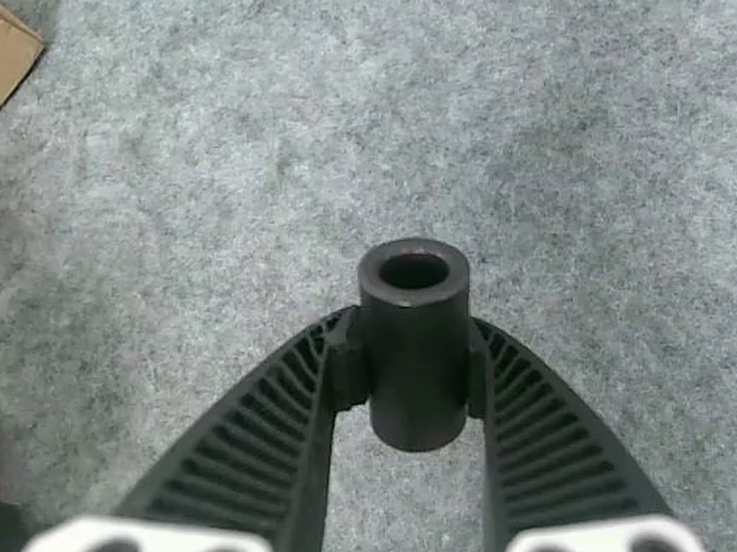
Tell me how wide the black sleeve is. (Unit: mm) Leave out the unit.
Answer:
26
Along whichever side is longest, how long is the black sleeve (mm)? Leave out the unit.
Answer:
41
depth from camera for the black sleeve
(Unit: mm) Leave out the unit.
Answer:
115
